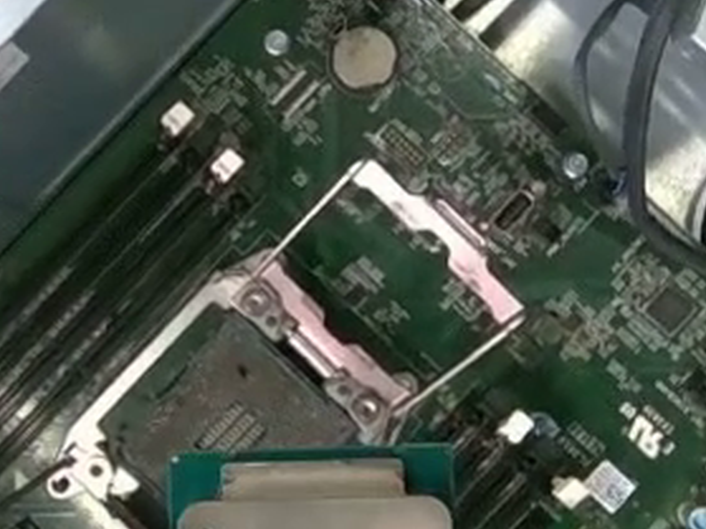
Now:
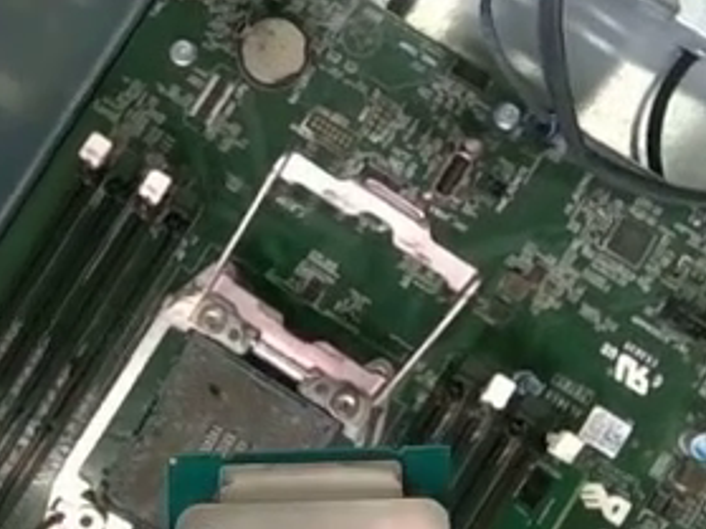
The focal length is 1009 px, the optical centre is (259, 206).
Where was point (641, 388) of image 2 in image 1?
[651, 452]
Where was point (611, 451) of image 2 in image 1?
[610, 507]
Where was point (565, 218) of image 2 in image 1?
[611, 275]
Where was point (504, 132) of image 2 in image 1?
[569, 181]
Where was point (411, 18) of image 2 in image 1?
[500, 54]
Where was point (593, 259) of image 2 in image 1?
[630, 319]
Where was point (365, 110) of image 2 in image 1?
[440, 132]
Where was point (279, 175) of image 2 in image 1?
[352, 178]
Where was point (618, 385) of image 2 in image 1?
[630, 445]
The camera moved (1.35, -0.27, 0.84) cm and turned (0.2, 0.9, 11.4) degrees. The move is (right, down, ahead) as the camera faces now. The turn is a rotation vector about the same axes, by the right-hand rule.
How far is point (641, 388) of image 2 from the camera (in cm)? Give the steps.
Same point in image 1: (651, 452)
Lens distortion: small
Without the rotation = (651, 452) rotated by (-0.2, -0.9, -11.4) degrees = (674, 374)
Parallax in x = 674 - 641 = 33 px
Pixels from centre = 674 - 259 = 415 px
Depth = (focal length × move right - pixels from centre × move ahead) / parallax = (1009 × 1.35 - 415 × 0.84) / 33 = (1362.15 - 348.6) / 33 = 1013.55 / 33 = 30.7 cm
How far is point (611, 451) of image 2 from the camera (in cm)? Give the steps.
Same point in image 1: (610, 507)
Lens distortion: small
Without the rotation = (610, 507) rotated by (-0.2, -0.9, -11.4) degrees = (645, 436)
Parallax in x = 645 - 611 = 34 px
Pixels from centre = 645 - 259 = 386 px
Depth = (focal length × move right - pixels from centre × move ahead) / parallax = (1009 × 1.35 - 386 × 0.84) / 34 = (1362.15 - 324.24) / 34 = 1037.91 / 34 = 30.5 cm
